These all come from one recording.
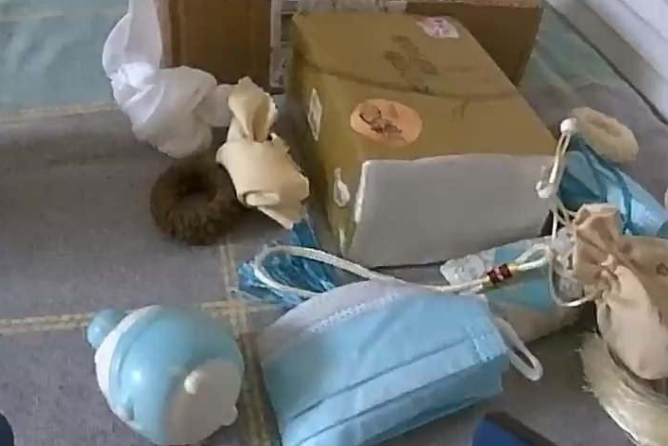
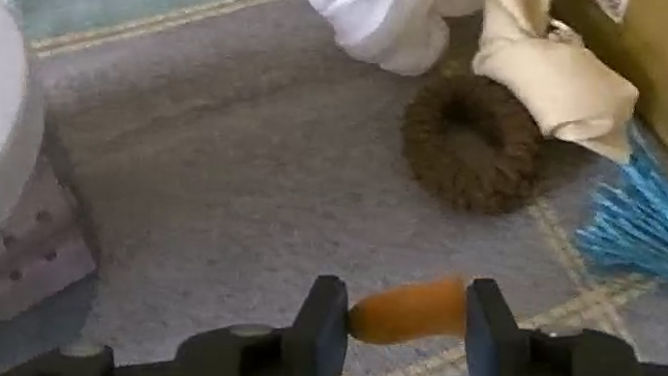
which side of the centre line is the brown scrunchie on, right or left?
right
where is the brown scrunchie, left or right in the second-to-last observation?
left
